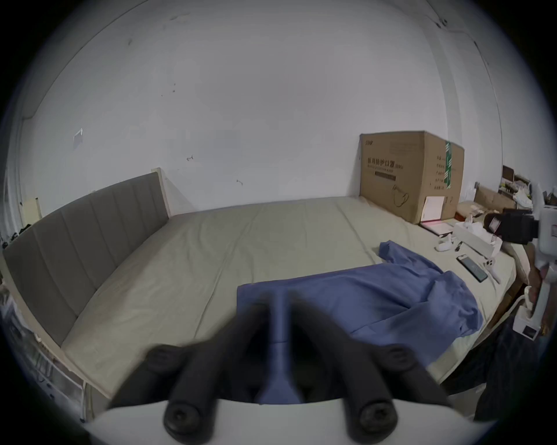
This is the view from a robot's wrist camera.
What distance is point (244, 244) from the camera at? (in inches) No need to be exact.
The camera is 25 in from point (244, 244).
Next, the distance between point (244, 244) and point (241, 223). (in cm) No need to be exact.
Roughly 22 cm in a straight line.
